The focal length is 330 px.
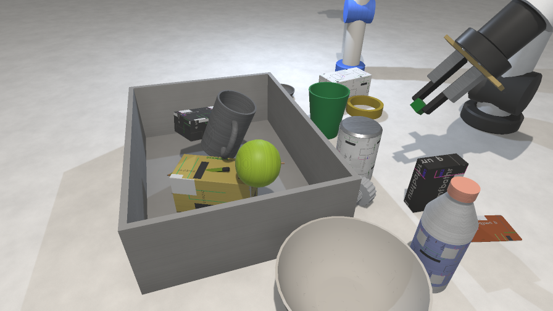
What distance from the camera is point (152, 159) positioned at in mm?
658

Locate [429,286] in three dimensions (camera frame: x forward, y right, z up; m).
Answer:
(0.366, 0.172, -0.146)

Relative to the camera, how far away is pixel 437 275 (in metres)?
0.409

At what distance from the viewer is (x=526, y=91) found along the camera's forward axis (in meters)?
0.706

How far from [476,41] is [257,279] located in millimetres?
450

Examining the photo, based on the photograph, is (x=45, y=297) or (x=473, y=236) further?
(x=45, y=297)

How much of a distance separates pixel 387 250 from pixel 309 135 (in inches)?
8.80

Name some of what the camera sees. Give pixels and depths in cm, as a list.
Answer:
- bottle (447, 231): 37.0 cm
- block (418, 105): 53.7 cm
- box (205, 183): 49.4 cm

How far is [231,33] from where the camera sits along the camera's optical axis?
144.5 cm

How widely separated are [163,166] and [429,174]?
0.477m

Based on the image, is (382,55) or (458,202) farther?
(382,55)

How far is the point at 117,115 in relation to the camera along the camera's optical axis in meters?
0.811

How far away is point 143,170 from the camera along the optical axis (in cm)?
58.6

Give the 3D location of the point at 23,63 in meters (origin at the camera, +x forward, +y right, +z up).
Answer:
(1.096, -0.848, 0.309)

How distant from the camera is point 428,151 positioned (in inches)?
27.76

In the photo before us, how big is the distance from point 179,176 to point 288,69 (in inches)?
27.52

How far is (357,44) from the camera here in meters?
0.991

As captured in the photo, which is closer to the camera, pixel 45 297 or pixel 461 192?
pixel 461 192
